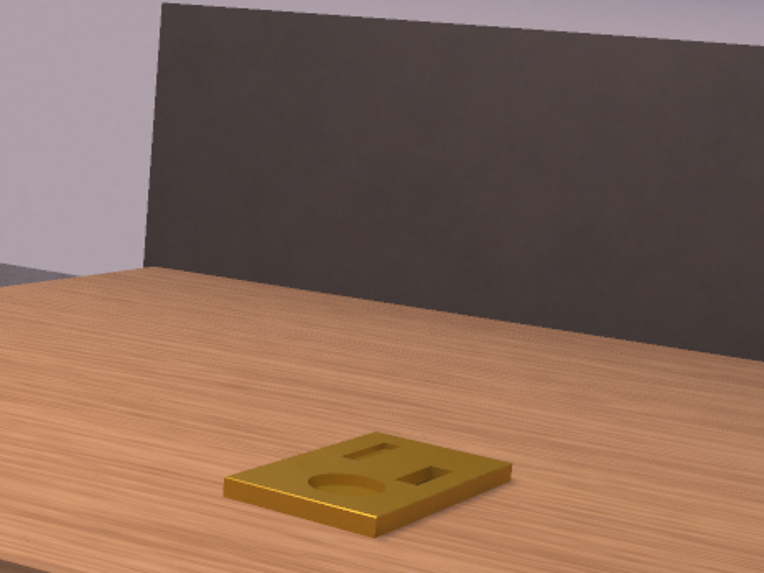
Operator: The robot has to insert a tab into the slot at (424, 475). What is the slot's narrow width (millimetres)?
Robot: 13 mm.
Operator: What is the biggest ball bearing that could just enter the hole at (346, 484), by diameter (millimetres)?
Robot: 36 mm.
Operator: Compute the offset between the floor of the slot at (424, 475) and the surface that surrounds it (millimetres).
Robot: 7 mm.
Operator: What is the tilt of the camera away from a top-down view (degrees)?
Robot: 82 degrees.
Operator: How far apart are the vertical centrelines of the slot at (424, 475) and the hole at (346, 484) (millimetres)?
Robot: 46 mm.
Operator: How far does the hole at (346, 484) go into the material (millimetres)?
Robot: 6 mm.
